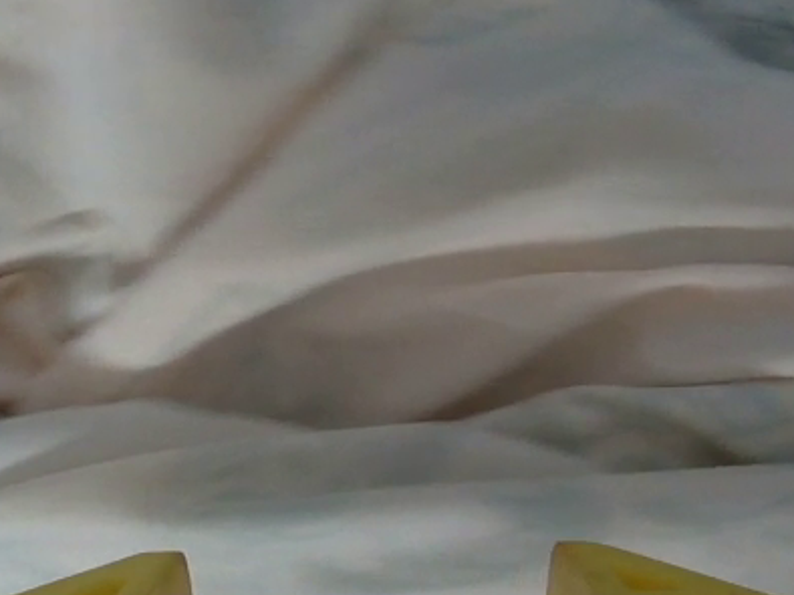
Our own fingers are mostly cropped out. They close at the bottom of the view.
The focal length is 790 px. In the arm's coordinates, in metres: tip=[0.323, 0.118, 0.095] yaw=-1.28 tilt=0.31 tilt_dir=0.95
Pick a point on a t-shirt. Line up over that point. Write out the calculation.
T-shirt: at (381, 265)
Spot straight below the gripper: (439, 384)
Error right in the picture: about -0.011 m
Error up in the picture: about 0.026 m
Picture right, in the arm's axes = (cos(yaw), sin(yaw)) = (cos(-1.28), sin(-1.28)) = (0.287, -0.958)
Picture up, in the arm's axes = (-sin(yaw), cos(yaw)) = (0.958, 0.287)
Move = error right * picture right + error up * picture up = -0.011 * (0.287, -0.958) + 0.026 * (0.958, 0.287) = (0.022, 0.018) m
New position = tip + move = (0.323, 0.118) + (0.022, 0.018) = (0.345, 0.136) m
Length of the move = sqrt(0.022^2 + 0.018^2) = 0.028 m
Already lined up (within 0.02 m)? 0.028 >= 0.02, so no
